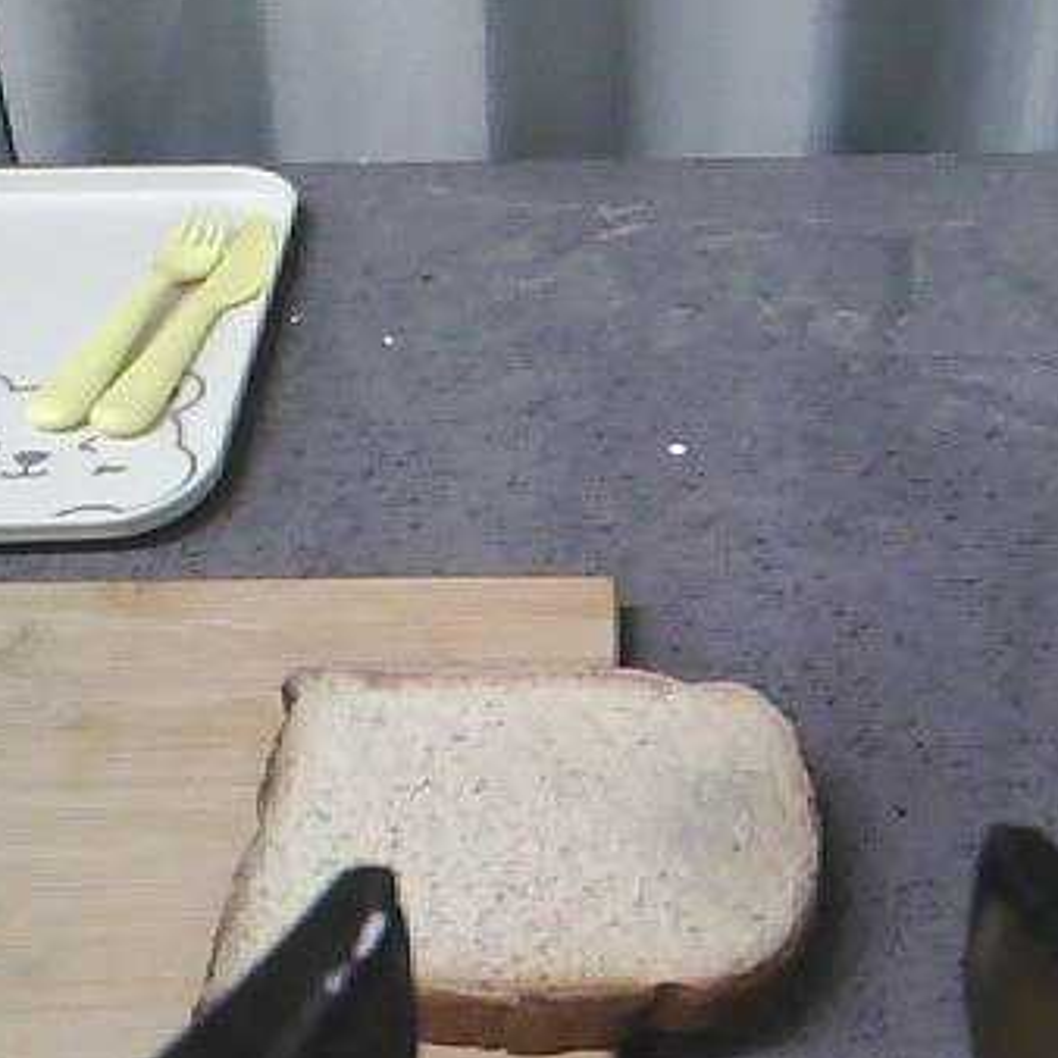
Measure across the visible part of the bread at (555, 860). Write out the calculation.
True size ≈ 13.5 cm
Edges: (245, 860), (818, 860)
Size in pixels = 818 - 245 = 573 px
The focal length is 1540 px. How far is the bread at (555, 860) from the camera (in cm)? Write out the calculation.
Depth = focal length · true size / size in pixels = 1540 · 13.5 / 573 = 36.3 cm
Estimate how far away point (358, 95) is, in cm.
76.4
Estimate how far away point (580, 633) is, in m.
0.45
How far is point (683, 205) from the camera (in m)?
0.71
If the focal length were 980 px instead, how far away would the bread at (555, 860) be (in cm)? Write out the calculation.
Depth = focal length · true size / size in pixels = 980 · 13.5 / 573 = 23.1 cm
